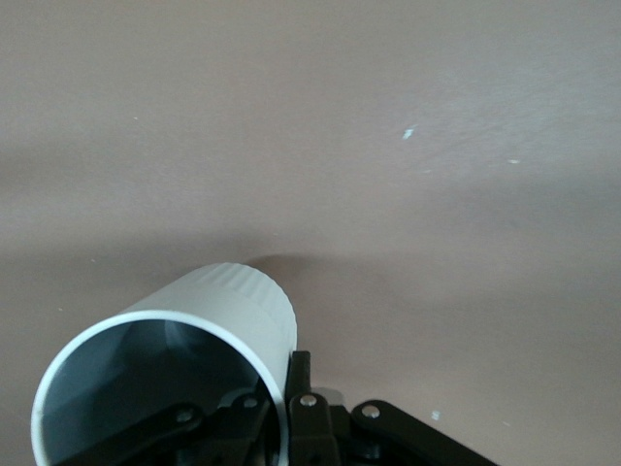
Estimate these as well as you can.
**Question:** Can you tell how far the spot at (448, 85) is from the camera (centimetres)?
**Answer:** 22.0cm.

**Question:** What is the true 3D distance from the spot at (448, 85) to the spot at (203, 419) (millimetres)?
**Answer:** 212mm.

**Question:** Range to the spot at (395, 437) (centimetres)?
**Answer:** 9.7cm.

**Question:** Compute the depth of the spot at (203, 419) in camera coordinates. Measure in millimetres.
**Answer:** 111mm.

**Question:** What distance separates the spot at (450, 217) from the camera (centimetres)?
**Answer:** 22.9cm.

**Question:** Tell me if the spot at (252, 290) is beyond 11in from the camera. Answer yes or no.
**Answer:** No.

